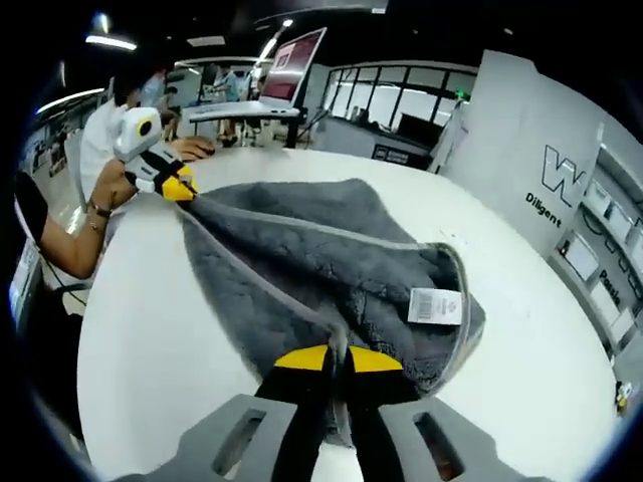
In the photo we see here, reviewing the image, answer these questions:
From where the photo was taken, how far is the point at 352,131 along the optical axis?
2.235 metres

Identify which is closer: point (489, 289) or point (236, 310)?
point (236, 310)

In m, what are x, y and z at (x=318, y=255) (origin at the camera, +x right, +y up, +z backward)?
(-0.011, -0.006, -0.196)

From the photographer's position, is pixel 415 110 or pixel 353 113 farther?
pixel 415 110

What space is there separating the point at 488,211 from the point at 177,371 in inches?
41.23

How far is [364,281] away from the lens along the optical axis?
187 millimetres

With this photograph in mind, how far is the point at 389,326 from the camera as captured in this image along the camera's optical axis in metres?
0.165

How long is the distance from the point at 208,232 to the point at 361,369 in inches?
8.45

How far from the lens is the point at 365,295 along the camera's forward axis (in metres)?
0.183

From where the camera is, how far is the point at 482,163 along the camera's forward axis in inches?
74.34

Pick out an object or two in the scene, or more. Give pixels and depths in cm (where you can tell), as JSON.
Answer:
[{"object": "white care label", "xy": [437, 306], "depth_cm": 17.3}, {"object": "laptop", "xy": [266, 100]}, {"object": "seated person", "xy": [95, 171]}, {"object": "towel", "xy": [322, 256], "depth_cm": 19.6}]

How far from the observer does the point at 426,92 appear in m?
2.826

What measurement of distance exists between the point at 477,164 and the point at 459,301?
2.632m

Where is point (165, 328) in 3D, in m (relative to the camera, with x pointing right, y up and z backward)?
(-0.139, -0.067, -0.128)

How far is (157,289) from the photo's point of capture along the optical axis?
15.2cm

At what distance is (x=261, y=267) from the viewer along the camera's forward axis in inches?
7.72

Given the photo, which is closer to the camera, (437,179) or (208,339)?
(208,339)

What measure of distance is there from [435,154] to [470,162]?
0.474 meters
